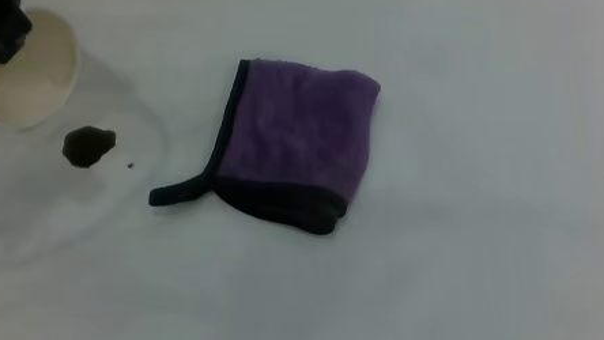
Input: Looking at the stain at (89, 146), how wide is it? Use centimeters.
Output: 3.6 cm.
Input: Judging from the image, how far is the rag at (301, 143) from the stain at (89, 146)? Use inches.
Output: 6.2 in.
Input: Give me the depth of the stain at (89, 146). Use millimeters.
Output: 611 mm.
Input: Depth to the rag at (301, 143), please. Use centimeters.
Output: 57.8 cm.
